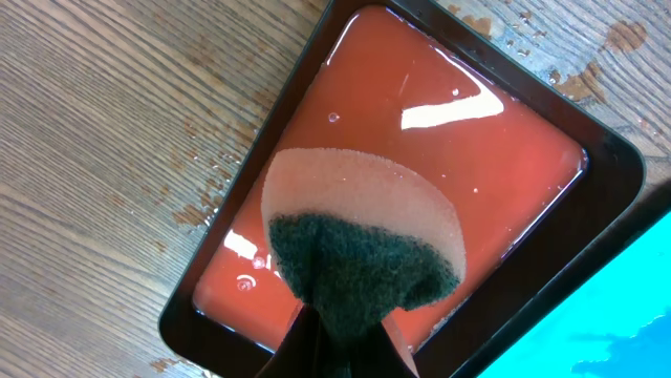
farther from camera: the green-and-tan sponge located at <362, 236> than the spot at pixel <537, 195>?
Answer:
No.
I'd like the distance from the camera to the spot at pixel <309, 105>. [cm] Roughly is fine.
Answer:
21 cm.
camera to the red tray located at <482, 138> distance pls
[cm] Roughly is fine.
Answer:
21 cm.
Which is nearer to us in this shot, the spot at pixel <264, 23> or the spot at pixel <440, 340>?
Answer:
The spot at pixel <264, 23>.
Is the distance from the camera to the spot at pixel <122, 361> smaller than the distance from the camera to the spot at pixel <492, 225>?
Answer:
No.
